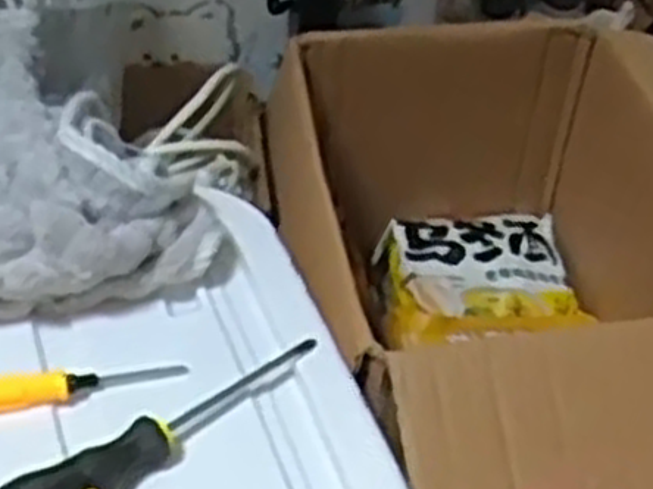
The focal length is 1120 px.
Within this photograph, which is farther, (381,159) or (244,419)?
(381,159)

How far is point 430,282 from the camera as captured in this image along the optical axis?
899mm

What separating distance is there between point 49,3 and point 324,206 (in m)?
0.22

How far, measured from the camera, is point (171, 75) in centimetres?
88.0

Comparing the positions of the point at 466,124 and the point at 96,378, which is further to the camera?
the point at 466,124

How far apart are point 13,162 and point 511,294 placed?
43.8 centimetres

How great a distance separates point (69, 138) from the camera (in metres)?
0.60

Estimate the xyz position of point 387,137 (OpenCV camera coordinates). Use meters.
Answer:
(0.049, -0.086, 0.900)

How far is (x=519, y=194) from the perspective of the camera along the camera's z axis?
3.111ft

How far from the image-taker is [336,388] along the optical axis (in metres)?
0.59

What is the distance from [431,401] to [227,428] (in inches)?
4.19

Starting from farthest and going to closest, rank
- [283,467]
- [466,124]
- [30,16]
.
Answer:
[466,124] > [30,16] > [283,467]

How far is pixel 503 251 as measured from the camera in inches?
37.16

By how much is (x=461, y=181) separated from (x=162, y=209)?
0.38m

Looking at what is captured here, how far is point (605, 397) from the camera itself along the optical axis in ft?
1.94

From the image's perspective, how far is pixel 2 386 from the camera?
1.841ft

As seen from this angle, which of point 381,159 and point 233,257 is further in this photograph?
point 381,159

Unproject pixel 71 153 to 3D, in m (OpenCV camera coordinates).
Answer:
(-0.133, -0.048, 0.601)

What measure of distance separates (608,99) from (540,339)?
0.33 m

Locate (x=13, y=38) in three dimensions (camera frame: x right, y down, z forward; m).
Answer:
(-0.185, -0.122, 0.686)

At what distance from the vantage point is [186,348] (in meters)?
0.61

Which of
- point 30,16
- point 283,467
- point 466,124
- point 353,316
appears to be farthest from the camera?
point 466,124

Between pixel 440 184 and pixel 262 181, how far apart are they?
20.4 cm
